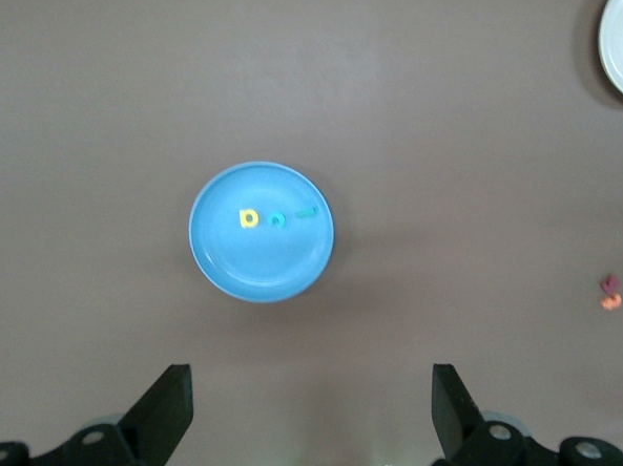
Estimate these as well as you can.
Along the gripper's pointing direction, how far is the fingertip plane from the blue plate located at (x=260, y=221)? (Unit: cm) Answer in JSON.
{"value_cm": 41.7}
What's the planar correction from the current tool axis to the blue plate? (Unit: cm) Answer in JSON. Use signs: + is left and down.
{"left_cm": 10.3, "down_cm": -2.1}
